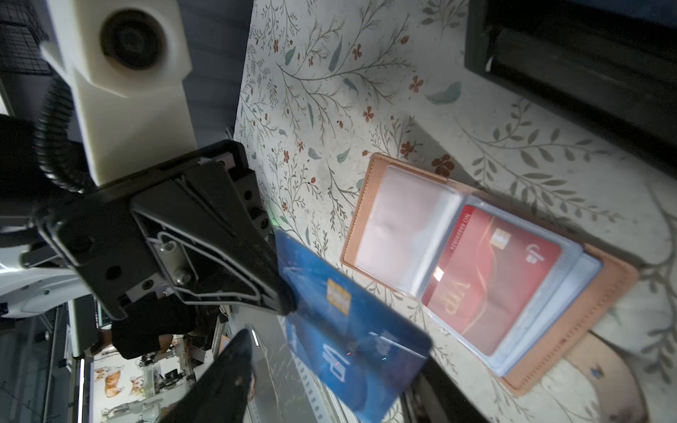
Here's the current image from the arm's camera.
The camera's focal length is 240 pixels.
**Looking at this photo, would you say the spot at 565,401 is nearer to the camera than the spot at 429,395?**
No

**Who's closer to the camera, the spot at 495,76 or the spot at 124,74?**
The spot at 124,74, it seems.

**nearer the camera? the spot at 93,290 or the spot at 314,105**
Going with the spot at 93,290.

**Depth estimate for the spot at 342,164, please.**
Looks like 28.1 cm.

